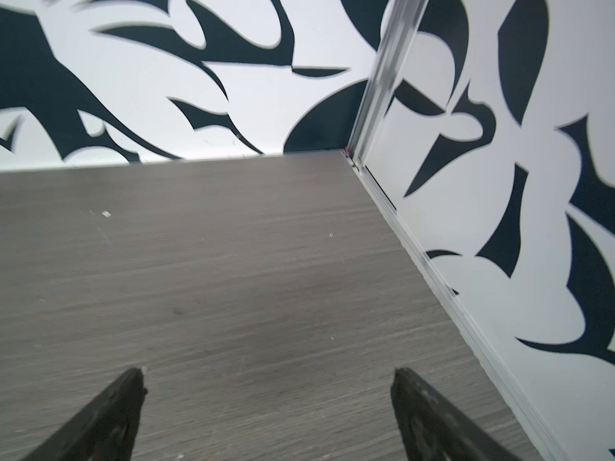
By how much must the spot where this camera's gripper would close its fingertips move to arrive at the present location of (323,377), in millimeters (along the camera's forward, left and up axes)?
(155, -28, -79)

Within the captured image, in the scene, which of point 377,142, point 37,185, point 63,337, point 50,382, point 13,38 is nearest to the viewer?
point 50,382

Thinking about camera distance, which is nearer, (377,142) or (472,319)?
(472,319)

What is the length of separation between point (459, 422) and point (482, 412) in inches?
9.75

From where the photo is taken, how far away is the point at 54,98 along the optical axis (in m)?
0.323

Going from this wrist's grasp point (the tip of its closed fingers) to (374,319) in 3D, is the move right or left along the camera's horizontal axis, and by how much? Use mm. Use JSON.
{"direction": "right", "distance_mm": 86}

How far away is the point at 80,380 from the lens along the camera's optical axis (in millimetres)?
199

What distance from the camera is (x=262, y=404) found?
222 mm

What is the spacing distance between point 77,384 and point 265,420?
0.167 metres

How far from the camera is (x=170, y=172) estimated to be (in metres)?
0.390

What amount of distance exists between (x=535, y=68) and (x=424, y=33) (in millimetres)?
170

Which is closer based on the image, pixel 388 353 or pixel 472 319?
pixel 388 353

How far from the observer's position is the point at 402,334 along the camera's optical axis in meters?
0.293

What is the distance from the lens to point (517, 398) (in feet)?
1.046

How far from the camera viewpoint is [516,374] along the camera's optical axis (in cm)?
33.3

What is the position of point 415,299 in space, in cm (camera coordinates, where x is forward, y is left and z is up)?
(32.6, -12.4, -7.6)

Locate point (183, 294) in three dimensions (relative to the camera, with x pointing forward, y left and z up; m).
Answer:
(0.268, 0.138, -0.066)

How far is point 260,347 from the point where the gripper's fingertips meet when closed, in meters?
0.172

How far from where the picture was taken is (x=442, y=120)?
388mm

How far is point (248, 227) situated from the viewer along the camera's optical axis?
0.348 m

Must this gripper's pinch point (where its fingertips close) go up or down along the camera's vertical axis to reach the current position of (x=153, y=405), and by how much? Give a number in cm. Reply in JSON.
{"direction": "down", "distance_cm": 8.8}

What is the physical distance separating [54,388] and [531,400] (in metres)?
0.480

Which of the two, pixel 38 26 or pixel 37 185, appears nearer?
pixel 38 26

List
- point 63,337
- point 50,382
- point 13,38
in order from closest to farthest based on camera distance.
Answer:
point 50,382 → point 63,337 → point 13,38

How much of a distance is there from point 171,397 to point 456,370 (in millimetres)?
273

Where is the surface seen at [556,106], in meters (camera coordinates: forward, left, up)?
(0.277, -0.225, 0.107)

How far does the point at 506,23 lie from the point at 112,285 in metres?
0.495
